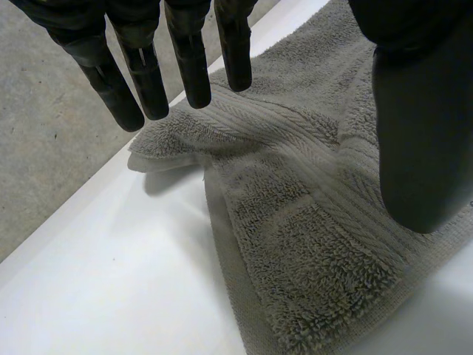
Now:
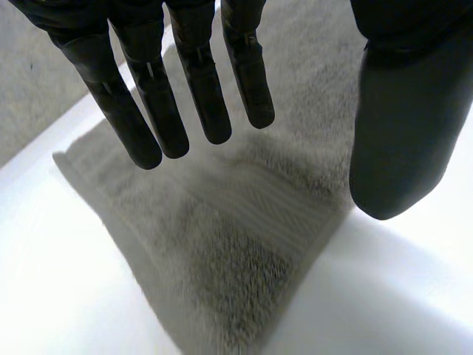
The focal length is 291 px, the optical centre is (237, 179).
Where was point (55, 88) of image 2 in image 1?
[78, 155]
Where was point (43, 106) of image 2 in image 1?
[66, 174]
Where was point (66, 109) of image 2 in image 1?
[89, 176]
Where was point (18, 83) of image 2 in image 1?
[41, 154]
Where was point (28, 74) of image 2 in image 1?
[52, 144]
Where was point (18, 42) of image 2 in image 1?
[43, 114]
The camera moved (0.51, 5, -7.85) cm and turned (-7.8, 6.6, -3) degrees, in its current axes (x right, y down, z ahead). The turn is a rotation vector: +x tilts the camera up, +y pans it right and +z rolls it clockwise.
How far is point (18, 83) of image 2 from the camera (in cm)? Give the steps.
In image 1: (41, 154)
Lens distortion: small
With the camera's turn undone = (41, 154) rotated by (7.8, -6.6, 3) degrees = (-15, 97)
Disparity in x = -15 − 18 = -33 px
Pixels from centre = -15 − 237 = -252 px
Depth = (focal length × move right − pixels from centre × move ahead) / disparity = (291 × 0.51 − (-252) × (-7.85)) / (-33) = (148.41 − 1978.2) / (-33) = -1829.79 / (-33) = 55.4 cm
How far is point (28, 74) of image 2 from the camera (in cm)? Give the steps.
In image 1: (52, 144)
Lens distortion: small
With the camera's turn undone = (52, 144) rotated by (7.8, -6.6, 3) degrees = (-2, 86)
Disparity in x = -2 − 28 = -30 px
Pixels from centre = -2 − 237 = -239 px
Depth = (focal length × move right − pixels from centre × move ahead) / disparity = (291 × 0.51 − (-239) × (-7.85)) / (-30) = (148.41 − 1876.15) / (-30) = -1727.74 / (-30) = 57.6 cm
